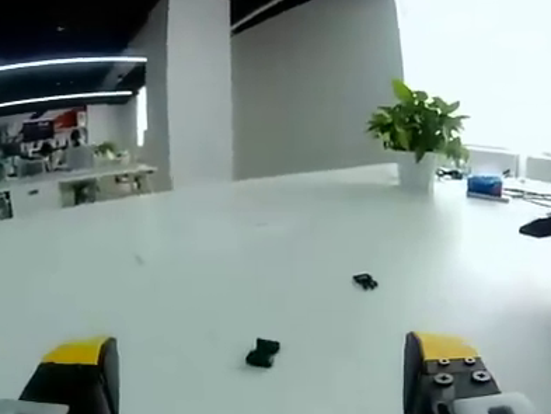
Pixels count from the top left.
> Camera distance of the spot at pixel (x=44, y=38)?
2542 millimeters
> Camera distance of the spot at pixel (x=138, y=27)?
3126 millimeters
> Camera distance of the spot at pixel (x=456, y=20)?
1703 millimeters
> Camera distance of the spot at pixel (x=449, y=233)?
493 millimeters
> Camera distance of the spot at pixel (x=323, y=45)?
2639 millimeters
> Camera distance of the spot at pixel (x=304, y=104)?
2981 millimeters
